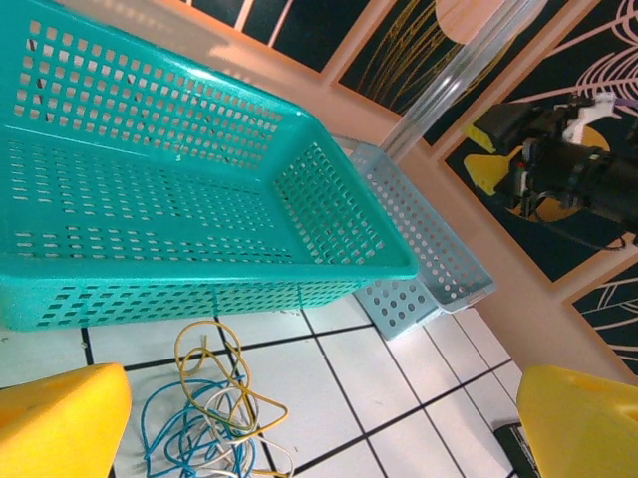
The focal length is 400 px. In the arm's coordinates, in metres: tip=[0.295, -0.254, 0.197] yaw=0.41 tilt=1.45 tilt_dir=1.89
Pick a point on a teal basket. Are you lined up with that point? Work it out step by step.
Teal basket: at (199, 199)
Spot straight below the gripper: below the picture
Error right in the picture ≈ -0.033 m
Error up in the picture ≈ 0.309 m
Picture right, in the arm's axes = (cos(yaw), sin(yaw)) = (cos(0.41), sin(0.41)) = (0.917, 0.399)
Picture up, in the arm's axes = (-sin(yaw), cos(yaw)) = (-0.399, 0.917)
Move = error right × picture right + error up × picture up = -0.033 × (0.917, 0.399) + 0.309 × (-0.399, 0.917) = (-0.154, 0.270) m
Target = tip + move = (0.295, -0.254) + (-0.154, 0.270) = (0.141, 0.016) m
Length of the move = √((-0.154)² + 0.270²) = 0.311 m
Lined up (within 0.02 m)? 0.311 ≥ 0.02, so no
